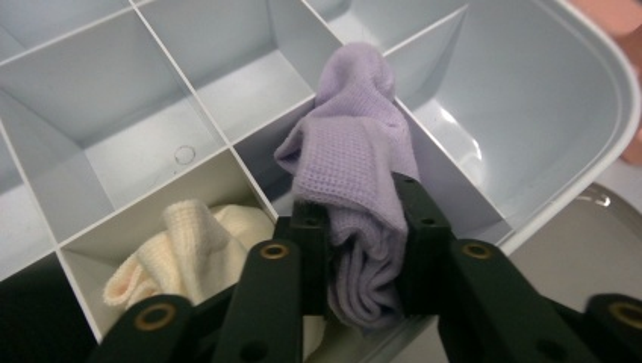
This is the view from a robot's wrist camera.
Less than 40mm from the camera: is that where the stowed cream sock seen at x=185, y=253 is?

Nope

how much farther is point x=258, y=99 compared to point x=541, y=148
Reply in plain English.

The camera's distance to point x=258, y=99 is greater than its distance to point x=541, y=148 by 44mm.

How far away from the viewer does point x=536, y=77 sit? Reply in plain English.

Point x=536, y=77 has a depth from the camera of 132mm.

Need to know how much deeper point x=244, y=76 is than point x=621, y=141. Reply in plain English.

The depth of point x=244, y=76 exceeds that of point x=621, y=141 by 95mm.

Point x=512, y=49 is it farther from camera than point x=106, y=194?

Nope

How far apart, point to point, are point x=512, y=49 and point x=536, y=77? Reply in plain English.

The 3D distance between point x=512, y=49 and point x=536, y=77 comes to 16mm.

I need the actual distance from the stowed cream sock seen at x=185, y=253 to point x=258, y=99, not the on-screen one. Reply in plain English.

The real-world distance between the stowed cream sock seen at x=185, y=253 and point x=258, y=99 is approximately 125mm.

